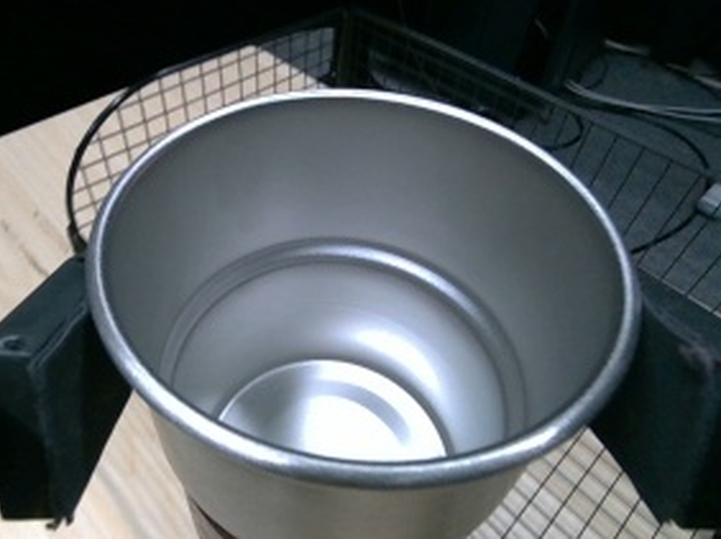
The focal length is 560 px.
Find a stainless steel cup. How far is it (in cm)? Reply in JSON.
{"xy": [361, 310], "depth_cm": 12.8}
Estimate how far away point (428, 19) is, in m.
1.68
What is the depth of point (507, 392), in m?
0.10
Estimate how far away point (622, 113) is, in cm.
174.3
